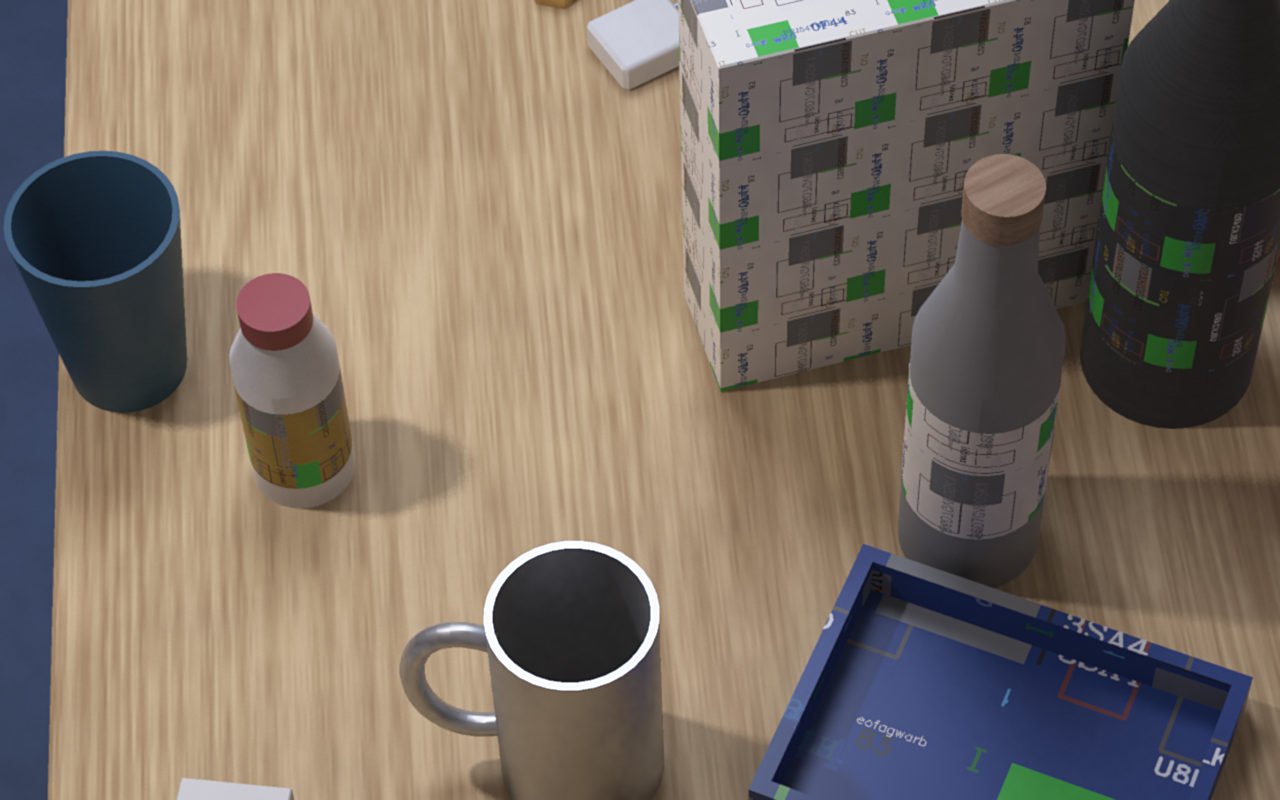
How far from the bottle at pixel 290,395 is the plug at pixel 637,40?
Answer:
~0.30 m.
Camera distance of the bottle at pixel 290,395?
Answer:
~1.33 m.
Camera-to-spot at 267,371 range?
Answer:
~1.32 m.
Camera-to-spot at 1222,68 range?
Answer:
~1.24 m.
Which object has the greater depth, the spot at 1048,38 or the plug at pixel 637,40?
Answer:
The plug at pixel 637,40.
Let me know the depth of the cup at pixel 100,239.
Answer:
~1.41 m.
